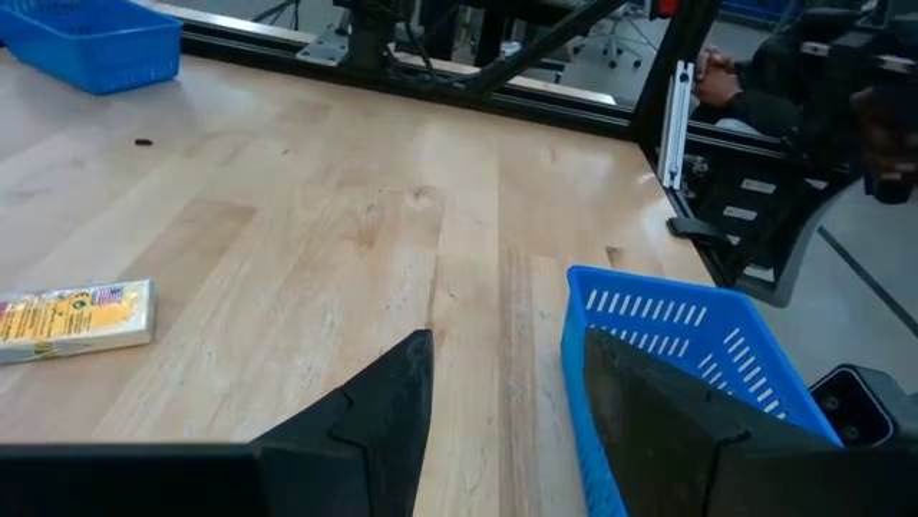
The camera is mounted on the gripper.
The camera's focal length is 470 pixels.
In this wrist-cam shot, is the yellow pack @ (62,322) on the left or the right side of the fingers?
left
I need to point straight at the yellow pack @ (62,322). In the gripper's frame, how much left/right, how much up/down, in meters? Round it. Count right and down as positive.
(-0.21, 0.05)
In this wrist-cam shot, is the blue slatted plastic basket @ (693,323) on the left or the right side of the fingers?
right
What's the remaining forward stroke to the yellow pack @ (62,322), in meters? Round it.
0.11
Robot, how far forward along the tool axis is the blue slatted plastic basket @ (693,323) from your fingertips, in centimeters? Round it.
16
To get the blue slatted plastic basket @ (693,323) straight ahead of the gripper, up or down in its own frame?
down
